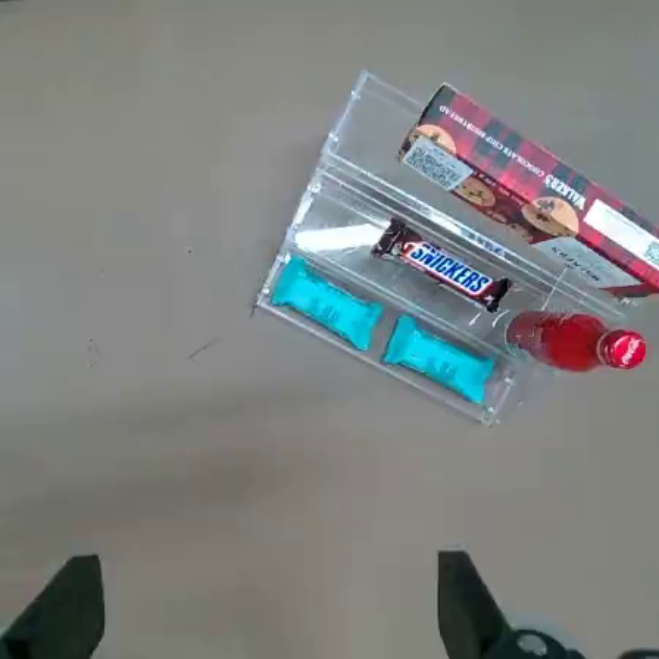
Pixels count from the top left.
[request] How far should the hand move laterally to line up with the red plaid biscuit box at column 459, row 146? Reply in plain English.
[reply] About 0.122 metres to the right.
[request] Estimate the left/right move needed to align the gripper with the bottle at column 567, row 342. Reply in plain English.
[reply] Close to 0.228 metres to the right.
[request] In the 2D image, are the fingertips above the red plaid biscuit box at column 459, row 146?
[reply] No.
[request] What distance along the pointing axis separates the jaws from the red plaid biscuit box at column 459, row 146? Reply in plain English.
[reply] About 0.293 metres along the axis.
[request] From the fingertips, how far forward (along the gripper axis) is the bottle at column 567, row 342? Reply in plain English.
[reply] Estimated 0.331 metres.
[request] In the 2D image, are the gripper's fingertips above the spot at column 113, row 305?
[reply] No.
